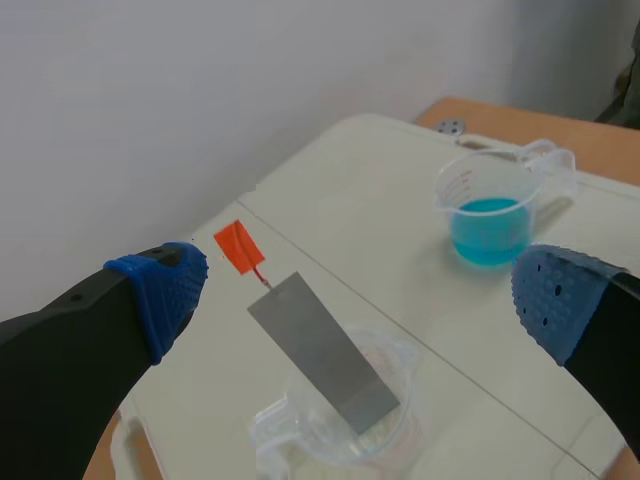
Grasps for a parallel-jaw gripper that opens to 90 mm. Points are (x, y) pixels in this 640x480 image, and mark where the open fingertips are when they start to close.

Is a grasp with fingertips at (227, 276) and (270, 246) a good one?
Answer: Yes

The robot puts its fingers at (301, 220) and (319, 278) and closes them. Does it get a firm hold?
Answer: No

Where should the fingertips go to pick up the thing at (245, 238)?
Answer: [[225, 282], [276, 247]]

